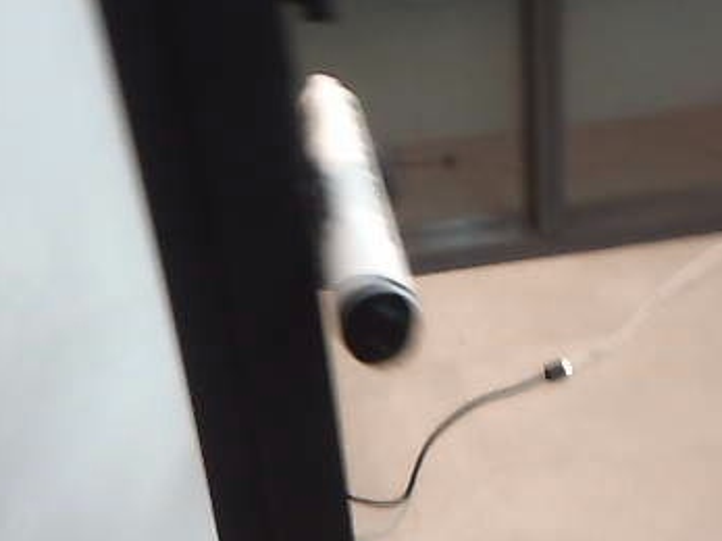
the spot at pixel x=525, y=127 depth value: 180.7 cm
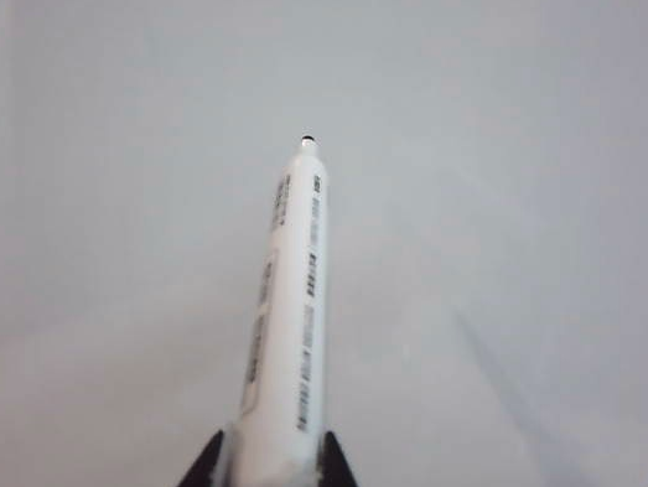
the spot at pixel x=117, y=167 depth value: 27.4 cm
